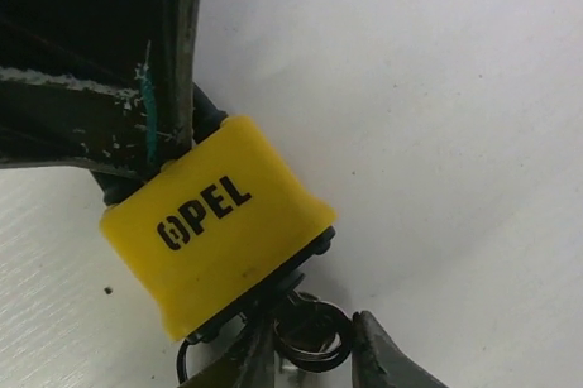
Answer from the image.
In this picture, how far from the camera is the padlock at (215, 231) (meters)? 0.122 m
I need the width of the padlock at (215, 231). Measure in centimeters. 4.1 cm
